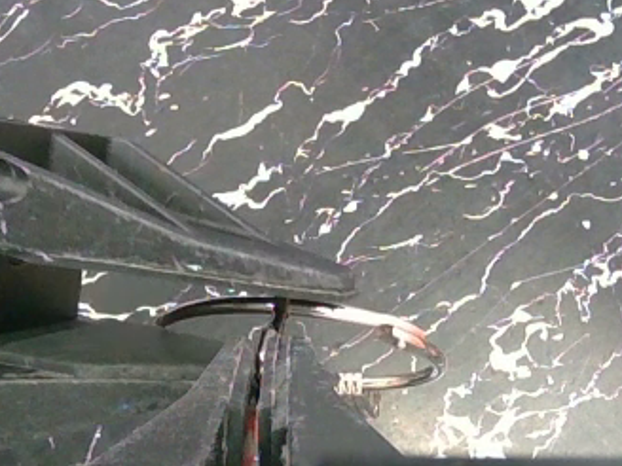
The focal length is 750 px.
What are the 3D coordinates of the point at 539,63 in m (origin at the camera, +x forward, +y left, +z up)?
(0.511, -0.155, 0.115)

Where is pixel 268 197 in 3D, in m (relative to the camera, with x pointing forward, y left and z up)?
(0.485, 0.028, 0.022)

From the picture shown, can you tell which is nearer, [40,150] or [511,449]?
[40,150]

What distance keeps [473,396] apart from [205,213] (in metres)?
0.285

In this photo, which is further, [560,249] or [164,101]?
[164,101]

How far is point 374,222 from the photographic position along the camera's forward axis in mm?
474

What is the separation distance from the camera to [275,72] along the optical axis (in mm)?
522

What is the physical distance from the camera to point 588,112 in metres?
0.494

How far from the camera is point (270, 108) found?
0.510m

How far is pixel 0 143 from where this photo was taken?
0.551ft

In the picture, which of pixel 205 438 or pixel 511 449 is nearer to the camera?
pixel 205 438

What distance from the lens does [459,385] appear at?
0.431 meters

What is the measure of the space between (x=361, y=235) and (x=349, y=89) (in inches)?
4.22

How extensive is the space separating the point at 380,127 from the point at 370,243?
0.083 metres

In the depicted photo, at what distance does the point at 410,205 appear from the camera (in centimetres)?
47.7

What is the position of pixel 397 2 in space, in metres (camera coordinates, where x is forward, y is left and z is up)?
(0.537, -0.061, 0.163)

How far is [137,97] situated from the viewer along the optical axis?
0.522m

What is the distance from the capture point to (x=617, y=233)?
0.461 meters

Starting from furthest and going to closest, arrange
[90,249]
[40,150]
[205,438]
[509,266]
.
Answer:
[509,266], [40,150], [90,249], [205,438]

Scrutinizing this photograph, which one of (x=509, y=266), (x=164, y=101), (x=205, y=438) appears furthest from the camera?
(x=164, y=101)

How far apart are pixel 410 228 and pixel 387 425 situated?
0.406 feet

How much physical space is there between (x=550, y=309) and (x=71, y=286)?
1.057ft

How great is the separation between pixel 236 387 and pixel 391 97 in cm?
41.5
